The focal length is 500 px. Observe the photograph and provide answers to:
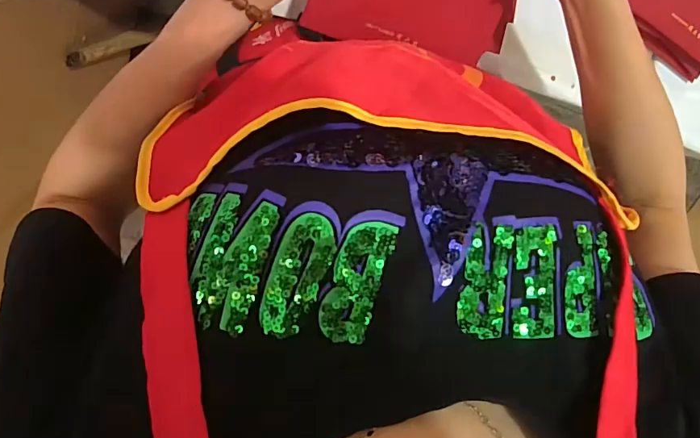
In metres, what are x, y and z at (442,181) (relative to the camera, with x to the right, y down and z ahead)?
(0.035, -0.014, 0.185)

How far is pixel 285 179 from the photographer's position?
17.6 cm

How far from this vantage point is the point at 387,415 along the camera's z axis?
159 millimetres

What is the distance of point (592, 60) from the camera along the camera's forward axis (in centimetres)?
28.7

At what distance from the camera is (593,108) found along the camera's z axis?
303 millimetres

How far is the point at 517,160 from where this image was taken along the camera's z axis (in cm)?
19.5

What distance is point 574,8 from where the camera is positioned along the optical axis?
273mm

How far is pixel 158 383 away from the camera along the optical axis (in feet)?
0.504

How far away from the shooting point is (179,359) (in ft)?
0.507

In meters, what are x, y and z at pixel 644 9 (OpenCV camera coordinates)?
(0.261, -0.173, 0.350)

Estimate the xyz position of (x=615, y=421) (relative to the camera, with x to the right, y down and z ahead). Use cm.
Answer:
(9.6, 7.8, 15.3)

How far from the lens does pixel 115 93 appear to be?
280 mm
